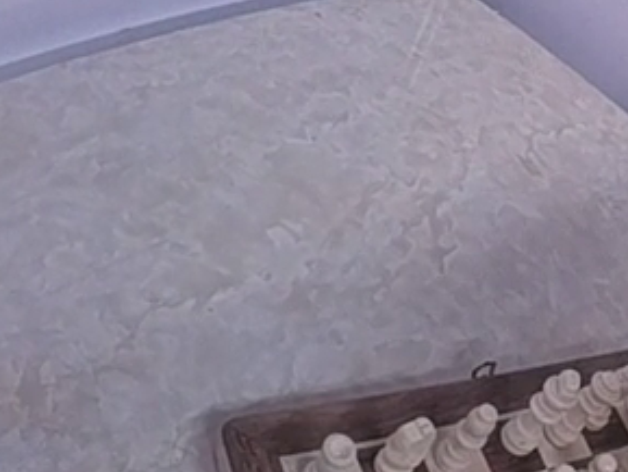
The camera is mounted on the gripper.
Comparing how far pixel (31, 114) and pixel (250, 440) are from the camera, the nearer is pixel (250, 440).
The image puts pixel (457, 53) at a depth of 643 millimetres.
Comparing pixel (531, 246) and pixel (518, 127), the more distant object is pixel (518, 127).
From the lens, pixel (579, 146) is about 594 millimetres away.
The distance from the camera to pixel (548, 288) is 466 millimetres.
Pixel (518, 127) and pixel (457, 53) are 99 millimetres apart.
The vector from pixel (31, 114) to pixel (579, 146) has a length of 412 millimetres.
